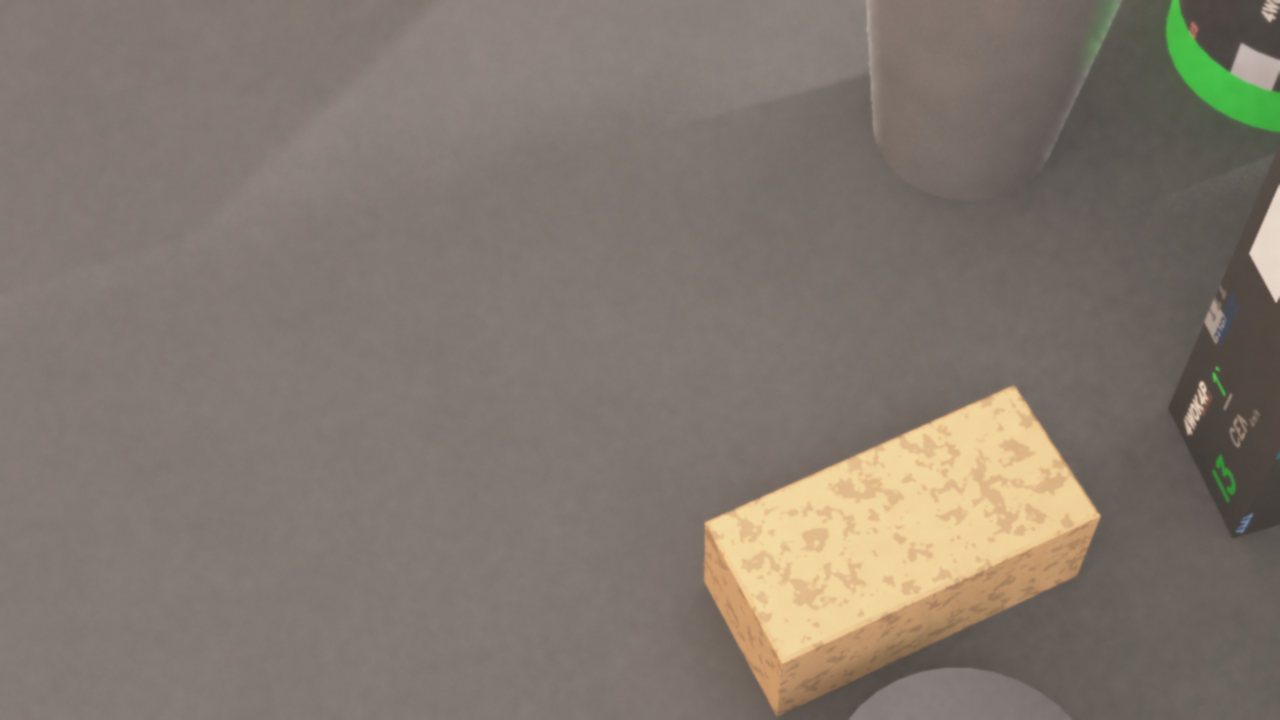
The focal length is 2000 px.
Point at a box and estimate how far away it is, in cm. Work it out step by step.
Pixel: (897, 548)
Opposite edges: (728, 625), (1067, 466)
Size in pixels = sqrt((1067 - 728)^2 + (625 - 466)^2) = 374 px
Real size ≈ 8.0 cm
Depth = focal length * real size / size in pixels = 2000 * 8.0 / 374 = 42.8 cm
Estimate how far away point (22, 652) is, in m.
0.44
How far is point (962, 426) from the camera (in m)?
0.43
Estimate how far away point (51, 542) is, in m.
0.46
